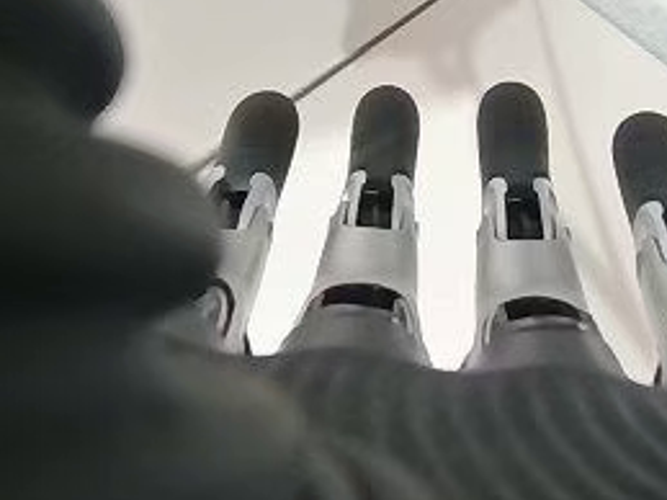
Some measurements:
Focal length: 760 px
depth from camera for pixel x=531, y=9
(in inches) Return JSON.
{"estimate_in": 15.2}
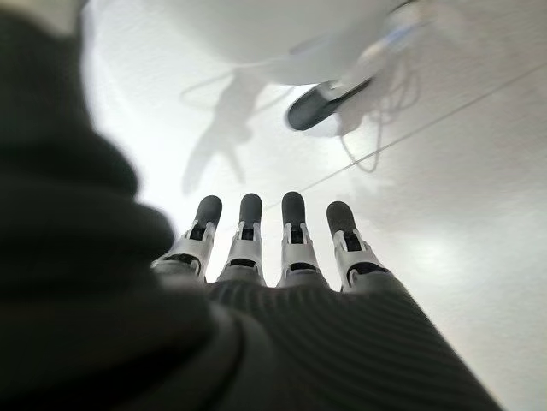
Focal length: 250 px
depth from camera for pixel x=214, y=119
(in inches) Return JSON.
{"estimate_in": 20.4}
